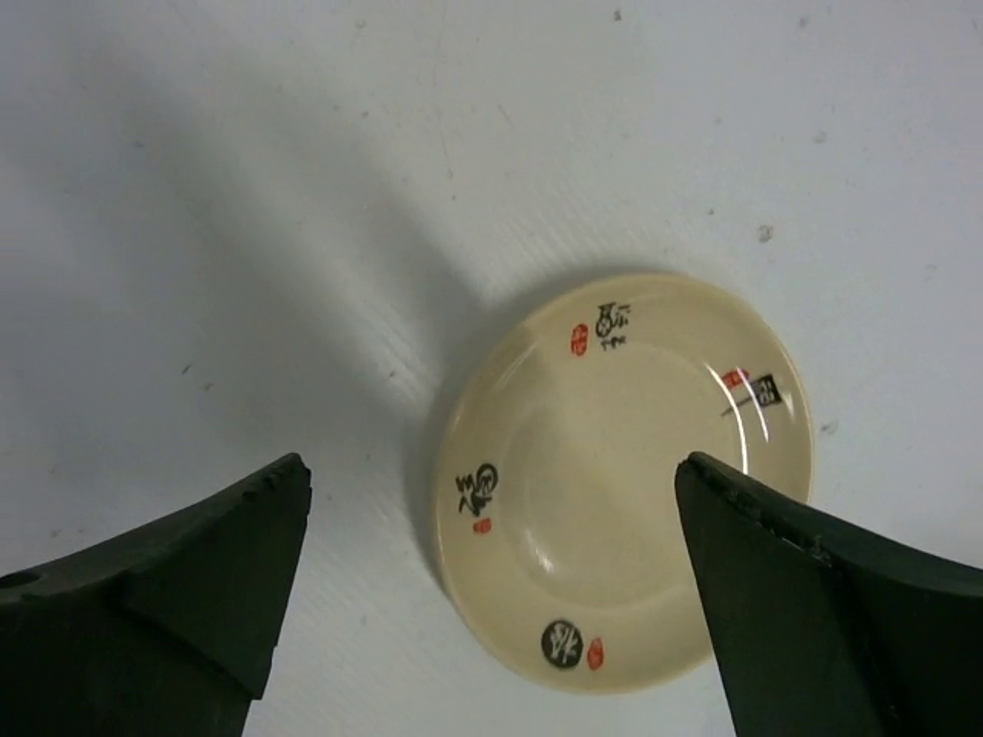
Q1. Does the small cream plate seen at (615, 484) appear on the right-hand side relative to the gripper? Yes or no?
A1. yes

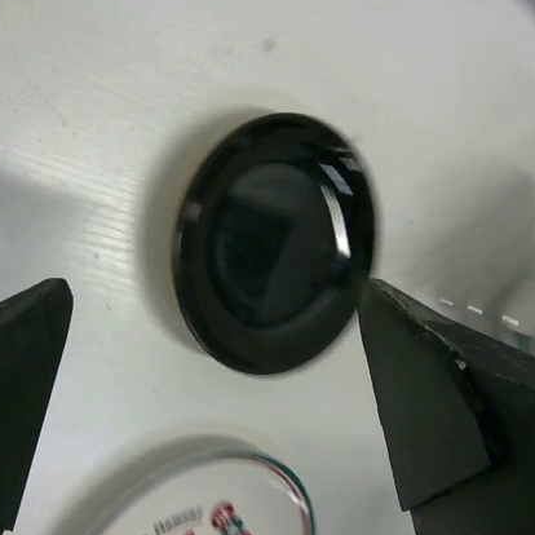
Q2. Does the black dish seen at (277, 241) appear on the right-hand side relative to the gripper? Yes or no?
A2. yes

